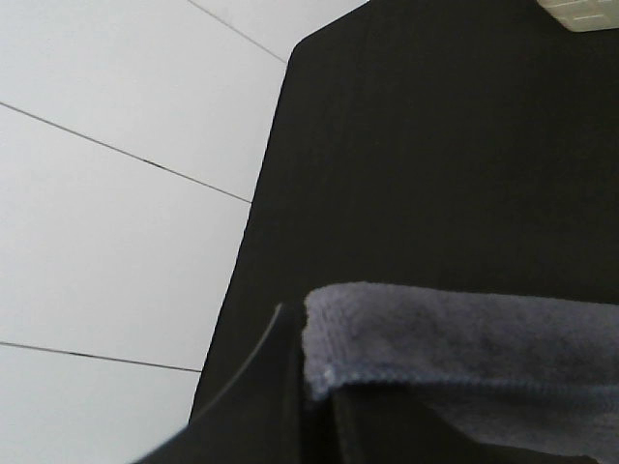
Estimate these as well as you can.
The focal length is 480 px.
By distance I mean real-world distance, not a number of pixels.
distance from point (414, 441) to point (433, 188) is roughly 68.4 cm
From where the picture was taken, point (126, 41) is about 101.7 cm away.
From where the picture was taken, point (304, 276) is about 90.4 cm away.
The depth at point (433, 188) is 72.1 cm.
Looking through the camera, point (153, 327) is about 101.0 cm away.
